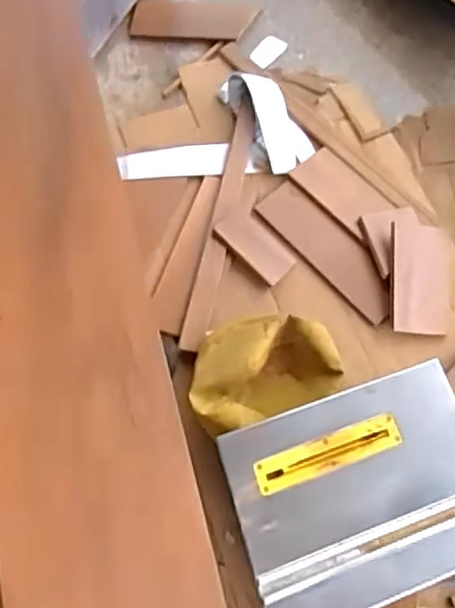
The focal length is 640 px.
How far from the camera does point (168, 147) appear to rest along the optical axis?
151.9 cm

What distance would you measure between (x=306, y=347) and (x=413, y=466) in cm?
30.0

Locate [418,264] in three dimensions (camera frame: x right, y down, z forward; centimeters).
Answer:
(41.0, -8.5, 134.7)

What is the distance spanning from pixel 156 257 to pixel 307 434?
54.2cm

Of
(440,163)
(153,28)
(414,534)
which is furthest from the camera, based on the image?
(153,28)

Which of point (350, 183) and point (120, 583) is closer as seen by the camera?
point (120, 583)

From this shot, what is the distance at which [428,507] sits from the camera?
1.013 m

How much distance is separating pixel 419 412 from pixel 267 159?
2.322 ft

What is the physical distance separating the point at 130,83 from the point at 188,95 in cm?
14.8

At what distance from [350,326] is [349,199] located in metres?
0.292

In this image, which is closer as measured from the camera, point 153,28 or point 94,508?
point 94,508

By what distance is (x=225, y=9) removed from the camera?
1624 millimetres

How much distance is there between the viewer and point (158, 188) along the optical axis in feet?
4.864

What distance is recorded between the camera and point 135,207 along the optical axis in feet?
4.746

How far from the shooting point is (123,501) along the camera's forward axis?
472mm

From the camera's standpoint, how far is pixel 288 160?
4.849ft

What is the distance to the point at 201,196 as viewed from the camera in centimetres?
147.6

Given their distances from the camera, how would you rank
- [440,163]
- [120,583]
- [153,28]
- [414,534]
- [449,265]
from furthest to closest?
1. [153,28]
2. [440,163]
3. [449,265]
4. [414,534]
5. [120,583]

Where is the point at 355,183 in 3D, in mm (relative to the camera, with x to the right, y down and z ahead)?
(297, -282, 1445)

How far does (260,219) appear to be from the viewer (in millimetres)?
1438

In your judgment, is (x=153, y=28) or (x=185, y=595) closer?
(x=185, y=595)

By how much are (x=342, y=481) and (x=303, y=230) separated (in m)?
0.575

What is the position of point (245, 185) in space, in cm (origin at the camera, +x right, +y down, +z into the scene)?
(4.1, -27.6, 146.0)
